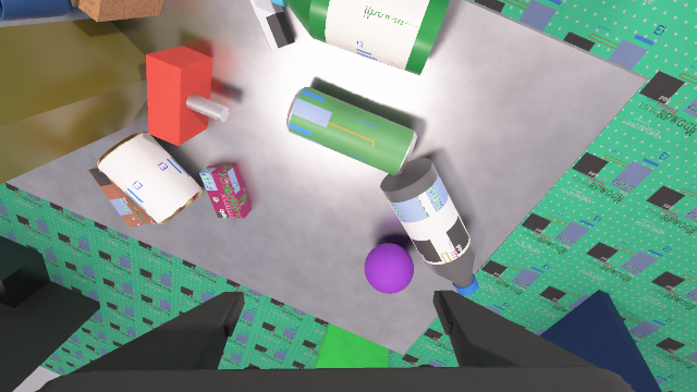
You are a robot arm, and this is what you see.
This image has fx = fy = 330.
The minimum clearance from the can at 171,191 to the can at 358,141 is 17.9 centimetres.
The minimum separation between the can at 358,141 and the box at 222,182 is 12.0 centimetres.
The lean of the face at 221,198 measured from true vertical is 90°.
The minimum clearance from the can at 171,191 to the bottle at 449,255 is 25.6 centimetres.
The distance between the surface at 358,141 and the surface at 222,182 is 21.3 centimetres.
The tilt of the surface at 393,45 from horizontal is 20°.
